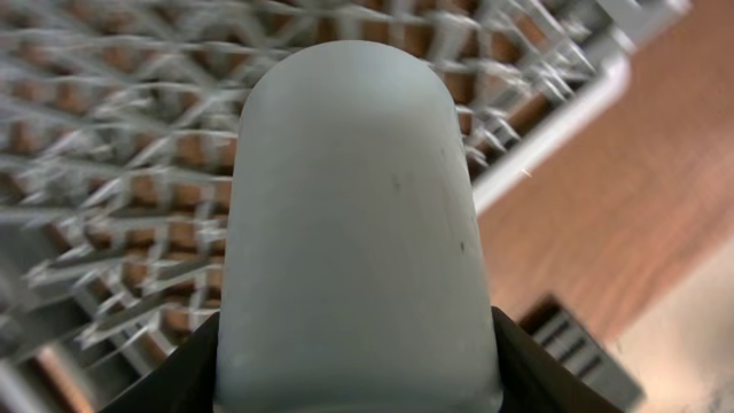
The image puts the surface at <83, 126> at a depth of 12.4 inches.
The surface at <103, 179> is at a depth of 12.6 inches.
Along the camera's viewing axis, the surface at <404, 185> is 3.0 inches out.
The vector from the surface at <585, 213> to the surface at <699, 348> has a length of 6.3 inches.
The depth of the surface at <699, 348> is 13.1 inches.
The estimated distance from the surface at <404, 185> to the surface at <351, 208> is 0.5 inches.
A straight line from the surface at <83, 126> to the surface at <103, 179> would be 1.9 inches long.
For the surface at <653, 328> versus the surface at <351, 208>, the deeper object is the surface at <653, 328>.
